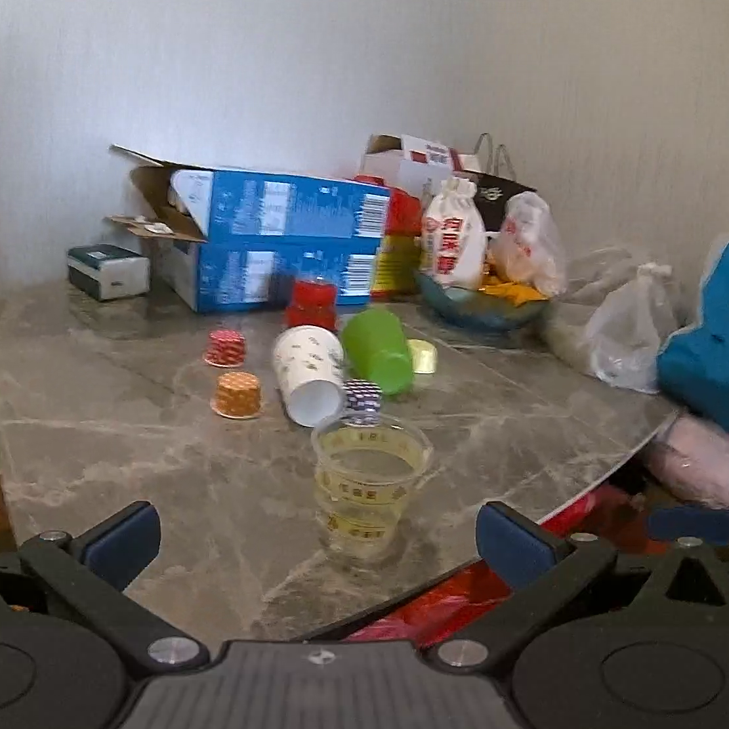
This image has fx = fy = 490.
### Were both items moved onto the same ray from the camera without changing their distances, which would be the occluder, the white paper cup at x=308, y=375 or the red jar? Format: JSON
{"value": "the white paper cup"}

### A list sorted from nearest to farthest from the camera puts the red jar before the white paper cup at x=308, y=375. Is that order correct or wrong? Format: JSON
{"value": "wrong"}

